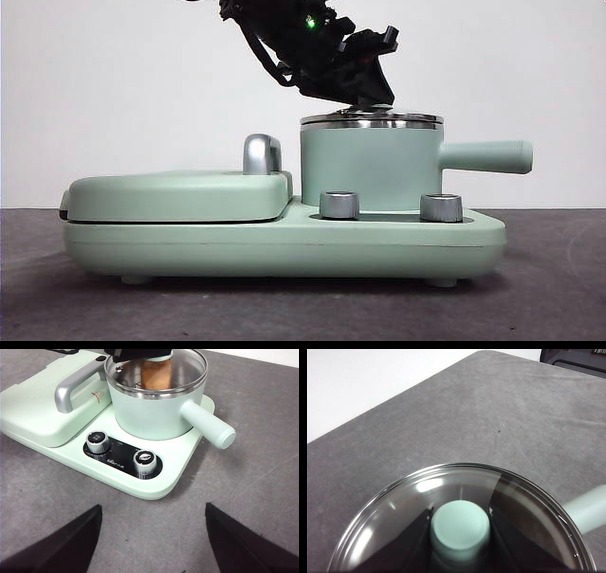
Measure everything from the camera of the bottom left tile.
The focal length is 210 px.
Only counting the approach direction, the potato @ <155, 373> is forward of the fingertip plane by 24 centimeters.
